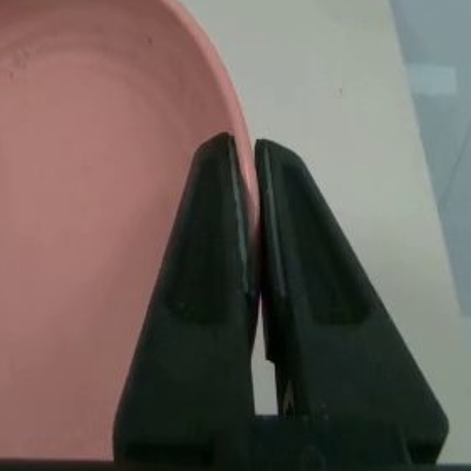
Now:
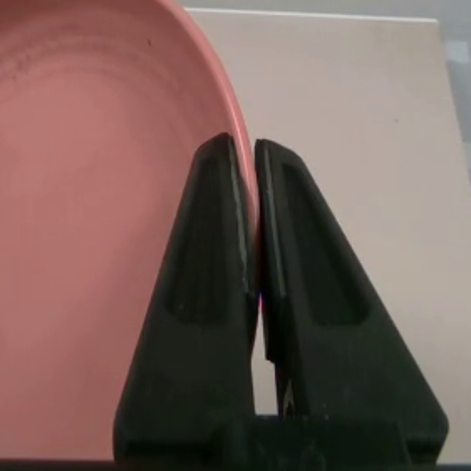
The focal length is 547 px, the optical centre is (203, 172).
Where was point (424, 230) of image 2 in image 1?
[381, 213]
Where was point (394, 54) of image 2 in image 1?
[337, 3]
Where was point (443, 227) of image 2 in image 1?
[400, 207]
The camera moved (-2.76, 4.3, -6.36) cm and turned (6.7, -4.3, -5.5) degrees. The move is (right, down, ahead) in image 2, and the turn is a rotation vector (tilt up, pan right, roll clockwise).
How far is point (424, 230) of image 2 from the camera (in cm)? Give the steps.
Same point in image 1: (381, 213)
Lens distortion: small
Without the rotation = (381, 213) rotated by (-6.7, 4.3, 5.5) degrees = (423, 300)
Disparity in y = 300 - 230 = 70 px
Pixels from centre = 300 - 172 = 128 px
Depth = (focal length · move down - pixels from centre · move ahead) / disparity = (547 · 4.3 - 128 · (-6.36)) / 70 = (2352.1 - (-814.08)) / 70 = 3166.18 / 70 = 45.2 cm
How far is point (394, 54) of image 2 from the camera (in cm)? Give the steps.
Same point in image 1: (337, 3)
Lens distortion: small
Without the rotation = (337, 3) rotated by (-6.7, 4.3, 5.5) degrees = (390, 83)
Disparity in y = 83 - 54 = 29 px
Pixels from centre = 83 - 172 = -89 px
Depth = (focal length · move down - pixels from centre · move ahead) / disparity = (547 · 4.3 - (-89) · (-6.36)) / 29 = (2352.1 - 566.04) / 29 = 1786.06 / 29 = 61.6 cm
